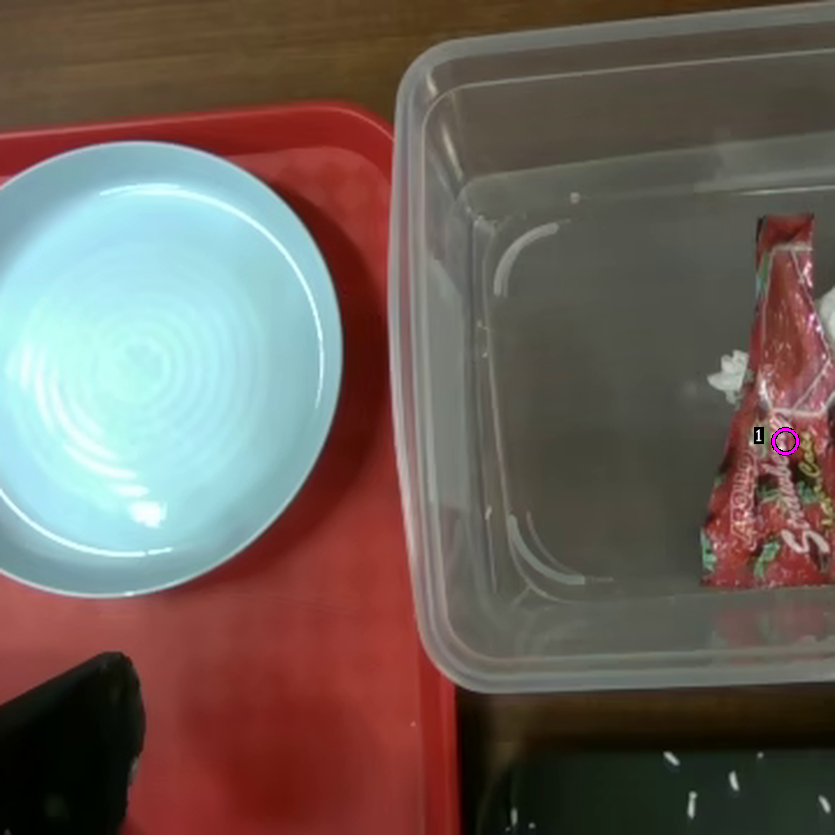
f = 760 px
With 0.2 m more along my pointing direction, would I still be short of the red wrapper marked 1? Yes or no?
No

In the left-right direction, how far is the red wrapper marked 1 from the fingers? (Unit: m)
Right 0.099 m

